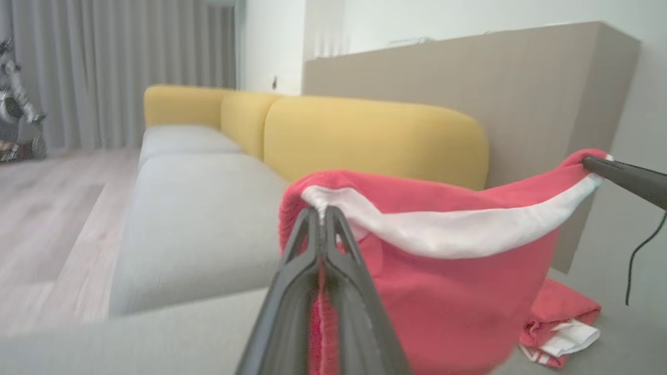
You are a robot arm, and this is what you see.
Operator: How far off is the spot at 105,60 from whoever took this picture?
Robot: 2.86 m
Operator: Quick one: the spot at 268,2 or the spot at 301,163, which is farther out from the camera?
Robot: the spot at 268,2
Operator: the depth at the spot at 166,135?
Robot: 1.95 m
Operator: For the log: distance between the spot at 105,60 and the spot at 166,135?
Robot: 1.76 m
